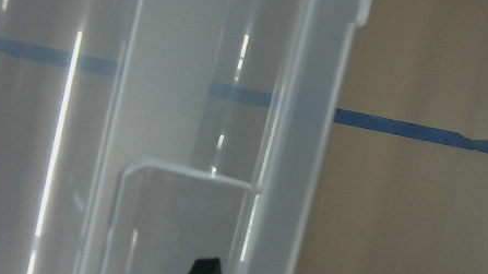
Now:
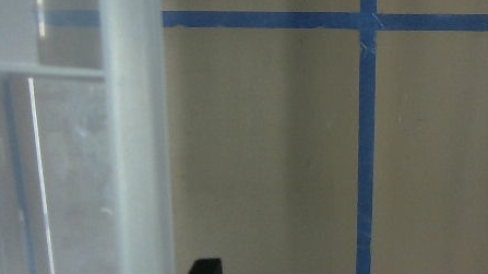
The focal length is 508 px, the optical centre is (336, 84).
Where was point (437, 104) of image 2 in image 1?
[358, 193]
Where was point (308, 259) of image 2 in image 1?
out of view
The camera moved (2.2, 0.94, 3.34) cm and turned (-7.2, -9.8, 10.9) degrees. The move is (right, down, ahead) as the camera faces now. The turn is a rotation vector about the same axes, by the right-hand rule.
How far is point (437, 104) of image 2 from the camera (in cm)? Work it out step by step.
In image 1: (358, 193)
Lens distortion: small
Corrected for the turn = (358, 193) rotated by (7.2, 9.8, -10.9) degrees = (459, 115)
Disparity in x = 459 − 437 = 22 px
Pixels from centre = 459 − 336 = 123 px
Depth = (focal length × move right − pixels from centre × move ahead) / disparity = (508 × 2.2 − 123 × 3.34) / 22 = (1117.6 − 410.82) / 22 = 706.78 / 22 = 32.1 cm
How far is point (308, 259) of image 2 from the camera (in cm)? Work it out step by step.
In image 1: out of view, so can't triangulate
Estimated depth ≈ 34.5 cm
